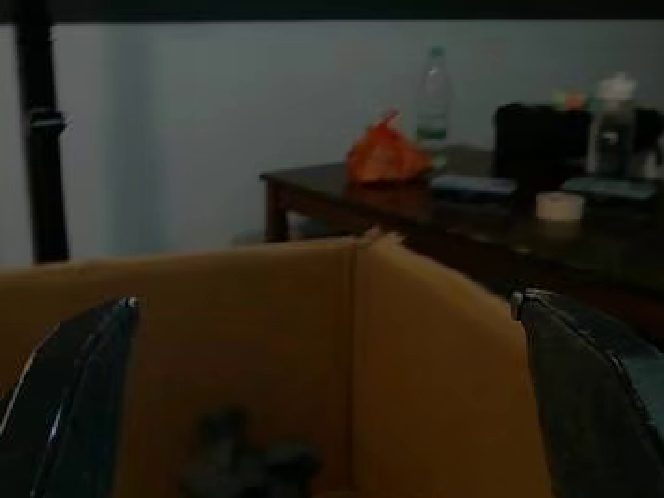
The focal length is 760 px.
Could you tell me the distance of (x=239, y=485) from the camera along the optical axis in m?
0.395

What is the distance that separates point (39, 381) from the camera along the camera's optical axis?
8.2cm

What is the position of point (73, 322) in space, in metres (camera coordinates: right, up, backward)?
(-0.033, -0.009, -0.095)

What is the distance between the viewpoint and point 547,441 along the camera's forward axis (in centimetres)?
10.4

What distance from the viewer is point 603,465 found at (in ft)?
0.288

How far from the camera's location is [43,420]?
3.00 inches

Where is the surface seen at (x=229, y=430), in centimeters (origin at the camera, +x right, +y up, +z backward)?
(-5.7, -10.0, -41.8)

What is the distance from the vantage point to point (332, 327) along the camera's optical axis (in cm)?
45.4

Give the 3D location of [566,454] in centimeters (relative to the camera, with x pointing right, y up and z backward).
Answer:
(2.9, -2.5, -9.8)

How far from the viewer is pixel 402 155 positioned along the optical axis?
1364mm

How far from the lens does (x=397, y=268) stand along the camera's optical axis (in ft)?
1.356

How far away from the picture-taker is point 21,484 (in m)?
0.069
